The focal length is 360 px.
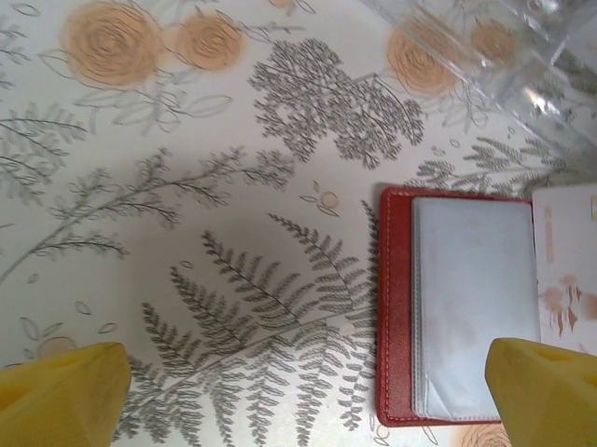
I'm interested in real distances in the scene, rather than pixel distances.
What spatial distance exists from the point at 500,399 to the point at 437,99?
143mm

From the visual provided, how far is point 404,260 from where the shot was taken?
0.163m

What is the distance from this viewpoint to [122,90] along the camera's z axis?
0.155 m

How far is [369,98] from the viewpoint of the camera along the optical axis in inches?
6.91

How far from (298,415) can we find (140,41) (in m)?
0.176

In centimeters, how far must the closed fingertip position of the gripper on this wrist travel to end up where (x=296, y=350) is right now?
6.5

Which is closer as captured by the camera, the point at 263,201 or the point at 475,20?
the point at 263,201

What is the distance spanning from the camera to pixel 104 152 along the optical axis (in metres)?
0.151

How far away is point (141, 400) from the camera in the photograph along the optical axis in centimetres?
14.2

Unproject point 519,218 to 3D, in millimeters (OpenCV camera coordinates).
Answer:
(103, -3, 171)

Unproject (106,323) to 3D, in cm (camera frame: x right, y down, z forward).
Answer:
(-7.8, 4.0, 14.3)

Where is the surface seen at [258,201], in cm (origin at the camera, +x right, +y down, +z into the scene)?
(-1.9, -1.0, 16.0)

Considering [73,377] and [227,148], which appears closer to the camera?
[73,377]

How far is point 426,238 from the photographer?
16.2cm

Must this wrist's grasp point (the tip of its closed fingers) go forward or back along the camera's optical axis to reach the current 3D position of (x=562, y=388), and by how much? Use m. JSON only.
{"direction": "back", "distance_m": 0.026}

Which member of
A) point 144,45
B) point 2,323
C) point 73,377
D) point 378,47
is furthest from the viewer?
point 378,47

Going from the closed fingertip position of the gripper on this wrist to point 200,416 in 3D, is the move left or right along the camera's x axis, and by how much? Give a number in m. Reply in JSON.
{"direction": "left", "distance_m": 0.043}

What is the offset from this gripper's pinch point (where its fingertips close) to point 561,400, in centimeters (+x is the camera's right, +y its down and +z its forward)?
(4.8, -0.1, -2.5)

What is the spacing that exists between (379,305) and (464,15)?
159mm

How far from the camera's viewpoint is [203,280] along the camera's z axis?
152 mm

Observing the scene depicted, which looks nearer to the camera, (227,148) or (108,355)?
(108,355)

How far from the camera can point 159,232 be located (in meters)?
0.151

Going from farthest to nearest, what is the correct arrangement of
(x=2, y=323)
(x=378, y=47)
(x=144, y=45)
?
(x=378, y=47) > (x=144, y=45) > (x=2, y=323)

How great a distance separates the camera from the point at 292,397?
0.153 meters

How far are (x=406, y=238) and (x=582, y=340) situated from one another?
97 mm

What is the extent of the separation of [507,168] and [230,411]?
0.175 meters

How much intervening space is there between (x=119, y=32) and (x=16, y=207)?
0.086 metres
